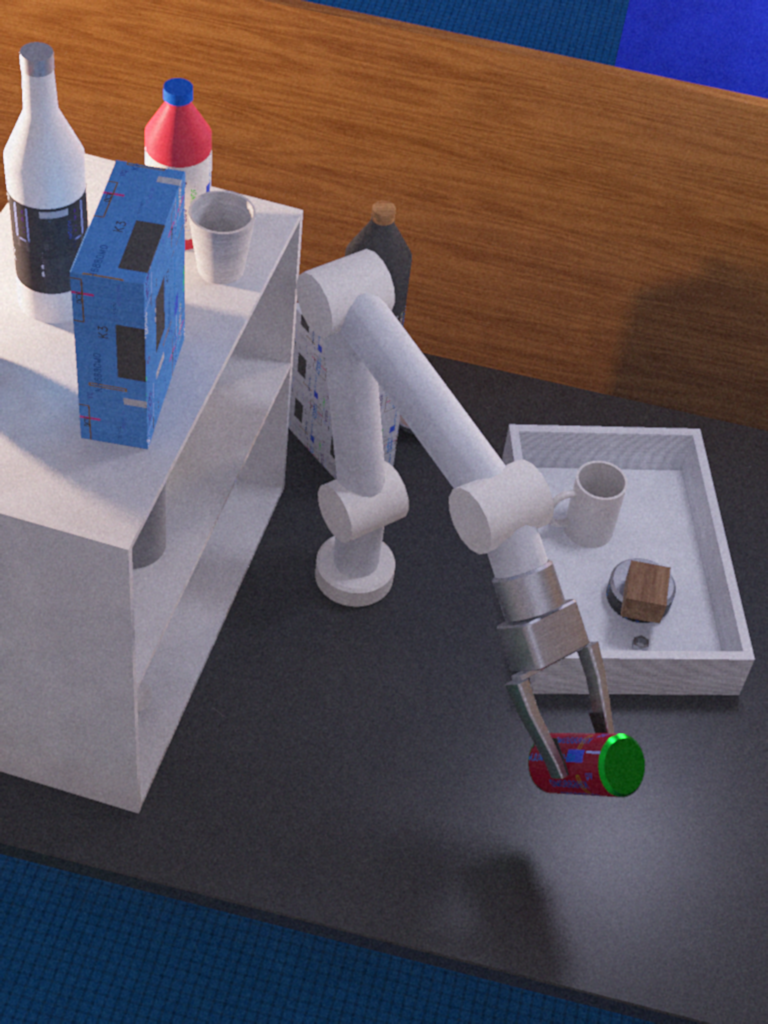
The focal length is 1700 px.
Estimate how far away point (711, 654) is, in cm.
204.2
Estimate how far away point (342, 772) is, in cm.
197.6
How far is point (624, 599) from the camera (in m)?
2.108
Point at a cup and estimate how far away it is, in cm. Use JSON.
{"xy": [221, 234], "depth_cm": 174.2}
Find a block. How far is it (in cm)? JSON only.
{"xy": [645, 591], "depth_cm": 209.1}
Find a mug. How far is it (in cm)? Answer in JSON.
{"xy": [593, 504], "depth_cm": 216.6}
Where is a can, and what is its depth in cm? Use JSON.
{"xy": [592, 765], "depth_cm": 176.8}
